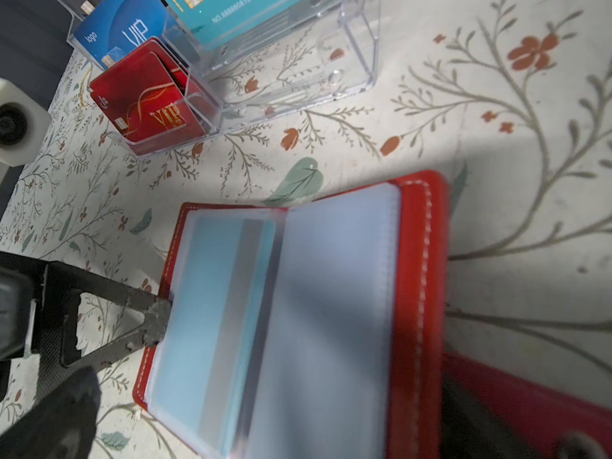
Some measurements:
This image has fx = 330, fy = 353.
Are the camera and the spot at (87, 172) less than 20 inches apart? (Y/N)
Y.
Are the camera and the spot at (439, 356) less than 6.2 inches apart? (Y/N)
Y.
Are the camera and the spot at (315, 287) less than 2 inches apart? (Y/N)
N.
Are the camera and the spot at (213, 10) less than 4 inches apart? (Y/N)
N.
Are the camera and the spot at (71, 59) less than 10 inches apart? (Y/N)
N.
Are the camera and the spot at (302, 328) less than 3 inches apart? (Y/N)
N.
